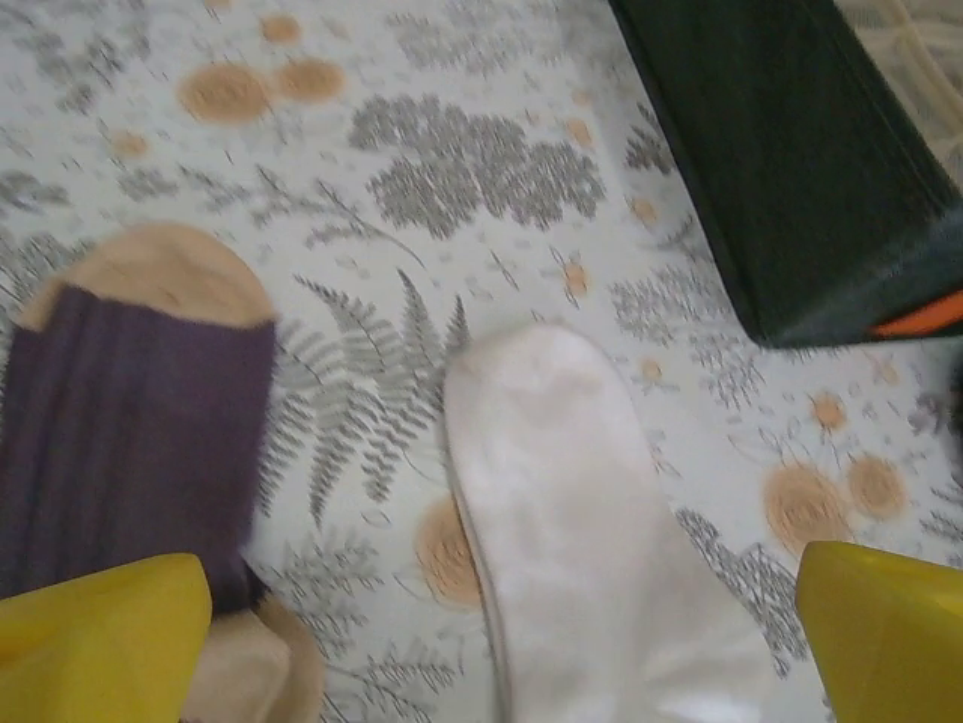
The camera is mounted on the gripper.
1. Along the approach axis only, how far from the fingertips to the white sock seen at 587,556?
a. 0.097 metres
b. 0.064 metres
a.
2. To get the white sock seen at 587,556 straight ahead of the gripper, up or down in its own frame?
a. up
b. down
b.
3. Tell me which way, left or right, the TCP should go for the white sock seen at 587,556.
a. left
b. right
b.
